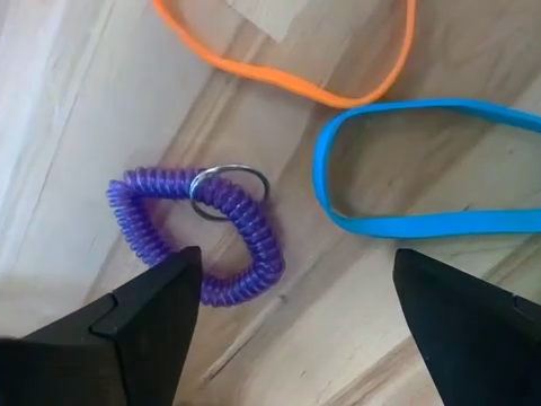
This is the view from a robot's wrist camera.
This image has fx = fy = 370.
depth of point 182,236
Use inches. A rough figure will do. Around 5 inches.
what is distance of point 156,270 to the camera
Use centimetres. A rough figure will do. The camera is 9 centimetres from point 156,270.
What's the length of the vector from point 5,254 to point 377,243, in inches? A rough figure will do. Around 6 inches, point to point.
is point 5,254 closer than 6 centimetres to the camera no
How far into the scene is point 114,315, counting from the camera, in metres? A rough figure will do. Around 0.07 metres.
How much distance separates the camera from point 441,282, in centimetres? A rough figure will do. 8 centimetres, roughly.
